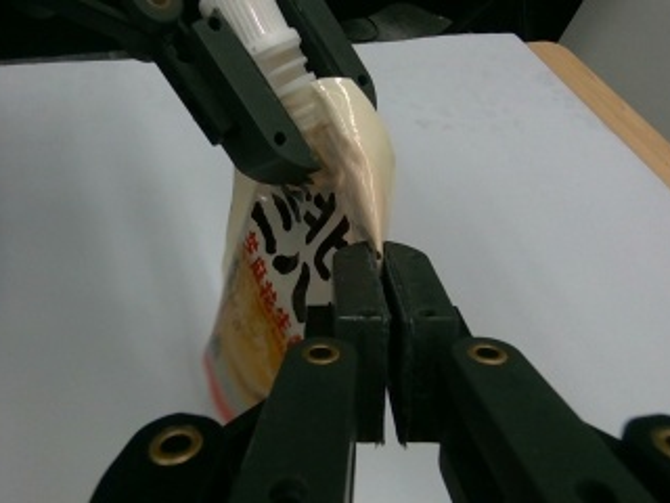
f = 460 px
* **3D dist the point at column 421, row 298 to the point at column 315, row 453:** 3.9cm
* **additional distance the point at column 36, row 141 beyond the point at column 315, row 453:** 26.2cm
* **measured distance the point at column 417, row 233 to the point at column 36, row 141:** 27.1cm
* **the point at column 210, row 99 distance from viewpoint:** 11.0cm
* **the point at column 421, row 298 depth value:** 8.2cm
